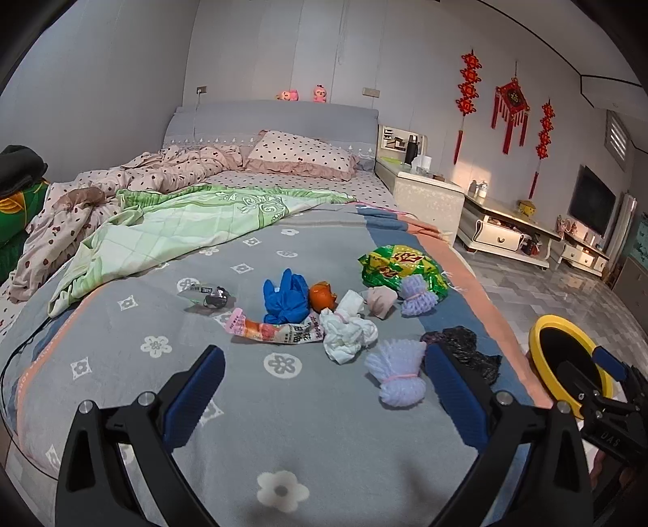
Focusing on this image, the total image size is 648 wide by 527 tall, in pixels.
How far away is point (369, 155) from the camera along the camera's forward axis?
1.851m

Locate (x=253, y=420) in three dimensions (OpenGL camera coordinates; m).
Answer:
(-0.074, -0.152, -0.224)

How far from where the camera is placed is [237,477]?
165 mm

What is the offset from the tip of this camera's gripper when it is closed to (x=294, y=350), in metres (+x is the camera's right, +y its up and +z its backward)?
(-0.039, -0.064, -0.191)

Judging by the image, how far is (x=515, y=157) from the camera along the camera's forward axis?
1.988 m

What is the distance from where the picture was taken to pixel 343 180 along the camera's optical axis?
154.3 cm

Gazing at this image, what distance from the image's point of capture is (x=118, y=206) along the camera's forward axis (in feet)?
2.321

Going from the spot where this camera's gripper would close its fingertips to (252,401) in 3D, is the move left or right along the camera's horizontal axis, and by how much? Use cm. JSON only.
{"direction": "left", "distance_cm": 7.9}

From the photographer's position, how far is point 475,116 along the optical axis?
183.3cm

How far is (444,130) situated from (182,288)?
2618mm

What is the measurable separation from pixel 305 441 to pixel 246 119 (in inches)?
89.98

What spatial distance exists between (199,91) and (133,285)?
8.455 feet

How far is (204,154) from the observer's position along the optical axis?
1.440 m

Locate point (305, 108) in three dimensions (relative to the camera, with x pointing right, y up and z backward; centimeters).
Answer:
(-15.9, 145.1, -180.5)

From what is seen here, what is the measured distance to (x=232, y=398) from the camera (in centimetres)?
24.5

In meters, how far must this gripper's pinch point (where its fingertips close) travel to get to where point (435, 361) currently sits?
0.060

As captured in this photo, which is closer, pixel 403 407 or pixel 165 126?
pixel 403 407

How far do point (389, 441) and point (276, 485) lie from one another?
123 mm

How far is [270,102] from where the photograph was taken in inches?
70.68

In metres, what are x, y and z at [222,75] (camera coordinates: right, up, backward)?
(-1.022, 2.021, -1.742)

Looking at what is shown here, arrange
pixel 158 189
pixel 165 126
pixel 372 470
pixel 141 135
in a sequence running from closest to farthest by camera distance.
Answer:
pixel 372 470, pixel 158 189, pixel 141 135, pixel 165 126

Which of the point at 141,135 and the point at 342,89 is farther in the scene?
the point at 342,89

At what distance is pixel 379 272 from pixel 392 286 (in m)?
0.040

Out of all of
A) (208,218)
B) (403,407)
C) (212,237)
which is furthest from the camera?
(208,218)

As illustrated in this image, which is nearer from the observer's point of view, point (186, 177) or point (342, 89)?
point (186, 177)

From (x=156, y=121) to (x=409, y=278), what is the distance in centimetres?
250.6

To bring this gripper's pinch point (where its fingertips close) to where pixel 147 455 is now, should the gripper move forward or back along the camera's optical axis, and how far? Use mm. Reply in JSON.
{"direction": "back", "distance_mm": 91}
